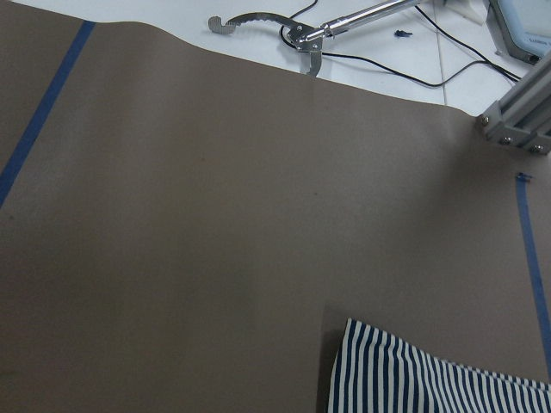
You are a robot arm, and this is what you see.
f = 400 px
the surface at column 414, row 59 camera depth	22.8 inches
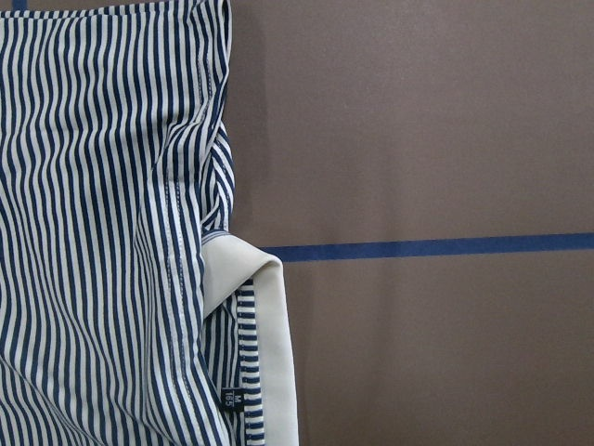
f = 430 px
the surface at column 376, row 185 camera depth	10.3 inches
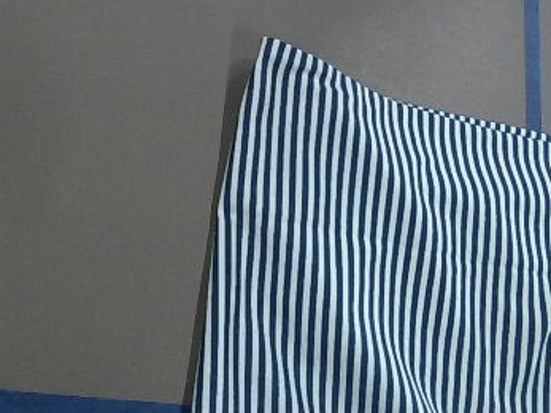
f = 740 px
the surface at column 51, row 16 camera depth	13.5 inches
